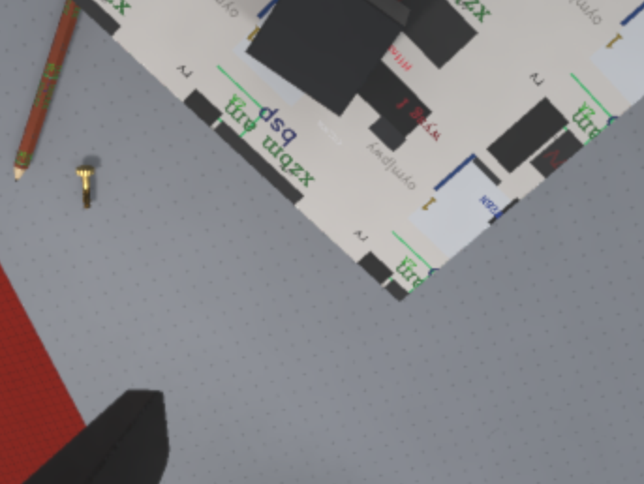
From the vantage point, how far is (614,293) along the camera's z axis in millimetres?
433

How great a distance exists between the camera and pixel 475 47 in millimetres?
298

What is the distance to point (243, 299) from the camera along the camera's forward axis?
18.51 inches

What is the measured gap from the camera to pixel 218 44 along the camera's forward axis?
1.028ft

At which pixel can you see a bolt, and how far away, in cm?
[85, 175], 44.1 cm

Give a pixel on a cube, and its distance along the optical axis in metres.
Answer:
(329, 30), 0.265 metres

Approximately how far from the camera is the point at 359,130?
320mm

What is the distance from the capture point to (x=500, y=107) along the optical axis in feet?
1.006

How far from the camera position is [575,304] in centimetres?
44.0

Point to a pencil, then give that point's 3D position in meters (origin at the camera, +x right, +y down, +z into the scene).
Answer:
(46,87), at (-0.142, -0.082, 0.424)

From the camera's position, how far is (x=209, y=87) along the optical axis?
0.322 metres
